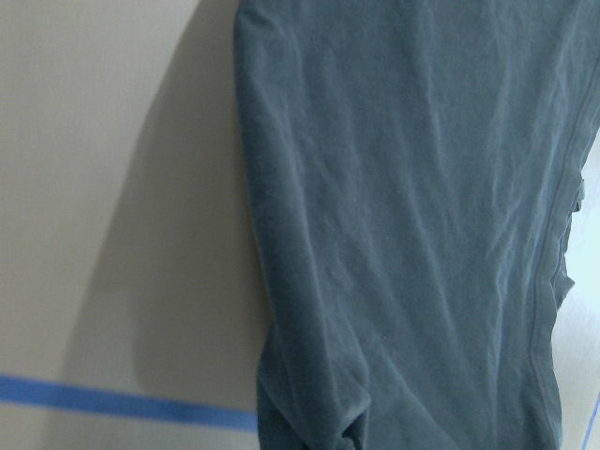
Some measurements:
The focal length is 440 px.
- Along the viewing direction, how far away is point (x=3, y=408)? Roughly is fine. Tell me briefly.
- 16 centimetres from the camera.
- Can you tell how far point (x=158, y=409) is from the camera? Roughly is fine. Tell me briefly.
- Roughly 19 centimetres.
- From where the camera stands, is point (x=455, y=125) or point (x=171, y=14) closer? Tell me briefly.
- Closer: point (x=171, y=14)
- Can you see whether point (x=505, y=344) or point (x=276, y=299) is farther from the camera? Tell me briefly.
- Point (x=505, y=344), it's more distant.
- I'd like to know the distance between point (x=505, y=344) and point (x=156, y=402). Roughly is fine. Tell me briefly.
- Just about 27 centimetres.
